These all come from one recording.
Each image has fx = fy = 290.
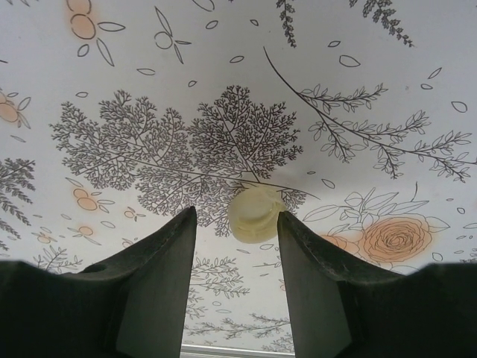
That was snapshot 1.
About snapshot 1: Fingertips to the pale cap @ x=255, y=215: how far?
1.3 cm.
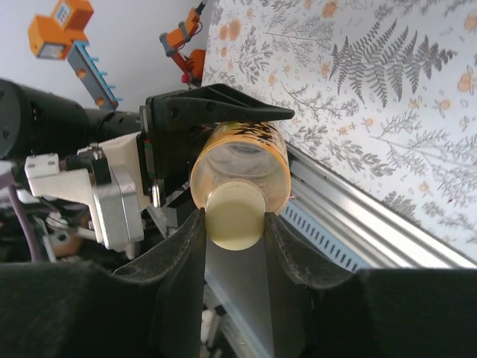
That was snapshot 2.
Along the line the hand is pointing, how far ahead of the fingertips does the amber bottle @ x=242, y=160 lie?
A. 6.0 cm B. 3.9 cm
B
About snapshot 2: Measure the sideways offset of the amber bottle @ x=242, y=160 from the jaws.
Right by 0.3 cm.
